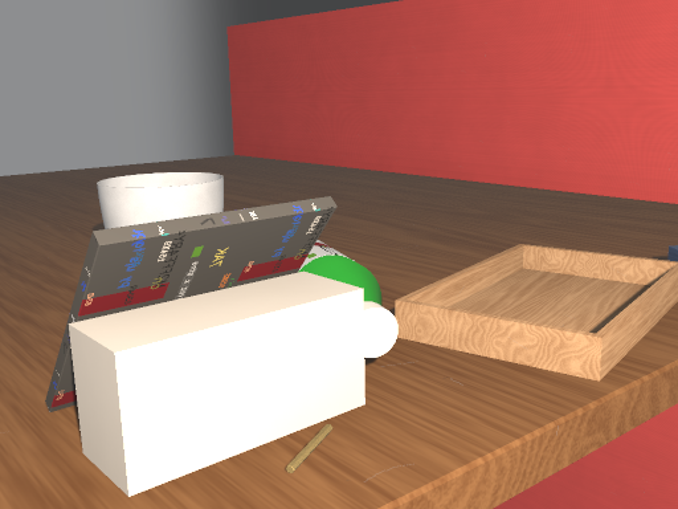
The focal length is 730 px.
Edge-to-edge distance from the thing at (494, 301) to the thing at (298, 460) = 134 millimetres
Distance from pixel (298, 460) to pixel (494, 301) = 267 millimetres
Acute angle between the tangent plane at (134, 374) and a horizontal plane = 90°
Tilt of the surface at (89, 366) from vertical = 0°
